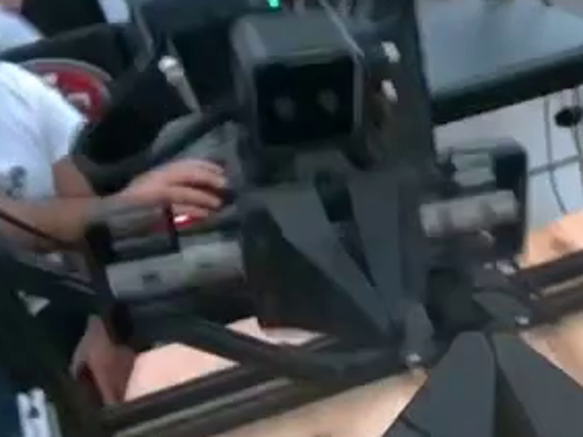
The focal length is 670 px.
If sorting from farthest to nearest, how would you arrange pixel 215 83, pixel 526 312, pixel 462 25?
pixel 462 25
pixel 526 312
pixel 215 83

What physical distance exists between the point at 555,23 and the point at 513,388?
1034mm

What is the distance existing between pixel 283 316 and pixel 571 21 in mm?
894

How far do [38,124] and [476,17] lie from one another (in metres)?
0.845

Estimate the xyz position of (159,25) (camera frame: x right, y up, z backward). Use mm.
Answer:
(-57, 86, -321)

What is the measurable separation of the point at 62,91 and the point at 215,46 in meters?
1.402

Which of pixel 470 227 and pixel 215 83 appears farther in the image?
pixel 215 83

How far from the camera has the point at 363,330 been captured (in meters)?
0.217

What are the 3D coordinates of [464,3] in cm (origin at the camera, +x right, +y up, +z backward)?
(34.6, 43.1, -131.2)

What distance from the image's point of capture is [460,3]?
1325 millimetres

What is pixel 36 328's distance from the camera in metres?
0.592

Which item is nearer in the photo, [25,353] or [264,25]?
[264,25]

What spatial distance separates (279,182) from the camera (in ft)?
0.917

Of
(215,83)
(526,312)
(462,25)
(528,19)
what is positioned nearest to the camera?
(215,83)

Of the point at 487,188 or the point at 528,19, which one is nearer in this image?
the point at 487,188

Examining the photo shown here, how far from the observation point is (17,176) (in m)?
1.290

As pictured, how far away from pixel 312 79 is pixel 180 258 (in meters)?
0.087

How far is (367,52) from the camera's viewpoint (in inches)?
10.56

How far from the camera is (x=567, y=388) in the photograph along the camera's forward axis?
0.077 m

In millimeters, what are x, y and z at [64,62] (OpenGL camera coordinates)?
(-487, 343, -1620)

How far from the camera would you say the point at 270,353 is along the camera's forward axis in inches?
23.89

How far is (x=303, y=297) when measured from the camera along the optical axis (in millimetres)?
255

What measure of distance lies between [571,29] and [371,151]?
0.802m
